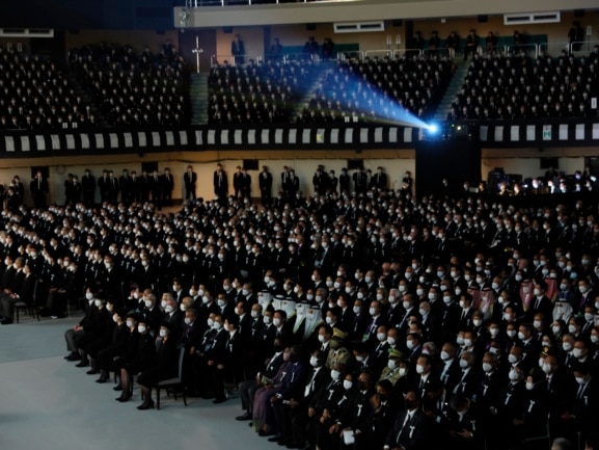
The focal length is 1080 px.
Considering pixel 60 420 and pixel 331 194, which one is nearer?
pixel 60 420

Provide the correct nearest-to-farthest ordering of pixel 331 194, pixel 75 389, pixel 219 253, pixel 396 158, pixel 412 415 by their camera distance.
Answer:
1. pixel 412 415
2. pixel 75 389
3. pixel 219 253
4. pixel 331 194
5. pixel 396 158

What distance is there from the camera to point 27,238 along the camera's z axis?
2636 centimetres

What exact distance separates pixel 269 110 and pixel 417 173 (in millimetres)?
6866

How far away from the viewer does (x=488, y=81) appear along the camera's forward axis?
3713cm

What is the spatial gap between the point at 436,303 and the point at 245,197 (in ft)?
58.5

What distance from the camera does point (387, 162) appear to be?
39722mm

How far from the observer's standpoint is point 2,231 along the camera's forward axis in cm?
2755

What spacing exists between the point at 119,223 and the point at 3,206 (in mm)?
10913

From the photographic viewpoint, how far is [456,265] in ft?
62.3

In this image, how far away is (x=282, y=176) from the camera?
38.5 m

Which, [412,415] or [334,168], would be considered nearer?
[412,415]

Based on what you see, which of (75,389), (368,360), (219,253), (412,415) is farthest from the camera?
(219,253)

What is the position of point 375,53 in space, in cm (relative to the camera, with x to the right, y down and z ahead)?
(309, -699, 4403)

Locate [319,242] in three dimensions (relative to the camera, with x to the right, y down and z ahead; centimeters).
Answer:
(43, 39, 2355)

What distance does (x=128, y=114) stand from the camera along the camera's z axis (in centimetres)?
3903

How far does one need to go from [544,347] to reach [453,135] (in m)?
21.7

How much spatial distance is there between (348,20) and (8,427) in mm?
28729

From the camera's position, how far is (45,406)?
16290mm

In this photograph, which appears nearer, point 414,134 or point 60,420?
point 60,420

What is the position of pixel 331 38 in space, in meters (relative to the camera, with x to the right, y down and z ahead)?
(1.34, -7.76, 45.05)

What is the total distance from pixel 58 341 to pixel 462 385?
31.3 feet

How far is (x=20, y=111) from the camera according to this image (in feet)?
121
